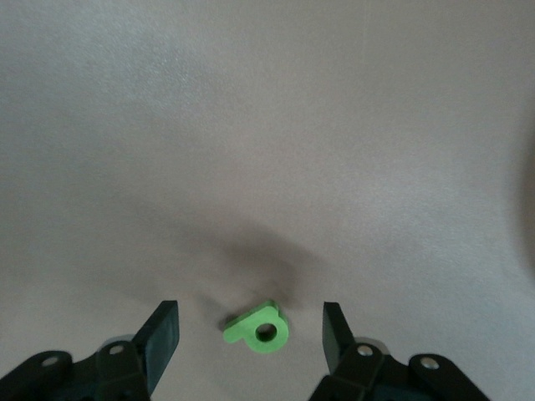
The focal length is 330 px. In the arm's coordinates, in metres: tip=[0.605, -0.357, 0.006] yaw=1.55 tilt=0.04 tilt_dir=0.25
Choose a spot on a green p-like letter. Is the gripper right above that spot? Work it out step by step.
Green p-like letter: at (262, 326)
Going straight down, the gripper lands at: (250, 323)
Error right in the image ≈ 0.006 m
Error up in the image ≈ -0.005 m
Image right, in the arm's axes = (cos(yaw), sin(yaw)) = (cos(1.55), sin(1.55)) = (0.021, 1.000)
Image up, in the arm's axes = (-sin(yaw), cos(yaw)) = (-1.000, 0.021)
Move = error right × image right + error up × image up = 0.006 × (0.021, 1.000) + (-0.005) × (-1.000, 0.021) = (0.005, 0.006) m
Goal = tip + move = (0.605, -0.357) + (0.005, 0.006) = (0.610, -0.351) m
Distance to move = √(0.005² + 0.006²) = 0.008 m
Lined up (within 0.02 m)? 0.008 < 0.02, so yes
